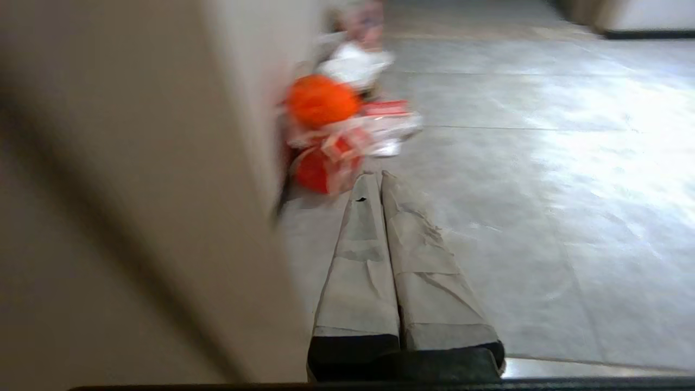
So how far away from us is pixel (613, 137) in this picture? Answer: 4.0 ft
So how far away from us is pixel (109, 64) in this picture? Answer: 0.6 ft
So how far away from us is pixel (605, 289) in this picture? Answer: 2.7 ft
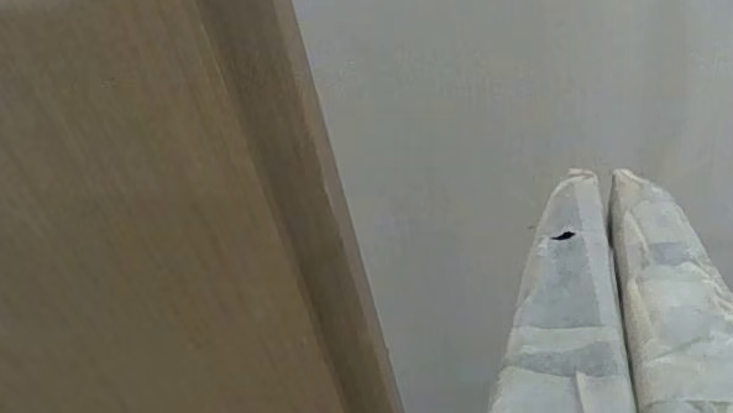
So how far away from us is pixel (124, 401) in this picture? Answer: 1.0 ft
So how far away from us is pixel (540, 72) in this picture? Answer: 1.4 ft
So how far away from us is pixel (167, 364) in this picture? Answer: 0.9 ft
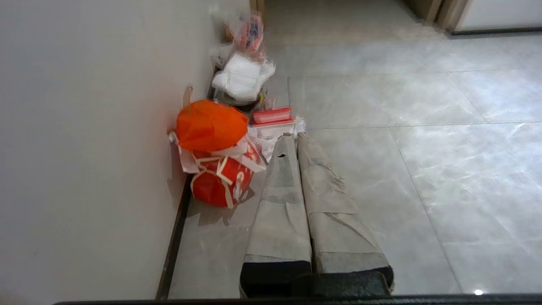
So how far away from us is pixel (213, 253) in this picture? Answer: 2.6 ft
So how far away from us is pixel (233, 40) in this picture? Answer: 4.4 ft
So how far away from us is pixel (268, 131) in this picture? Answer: 3.4 ft
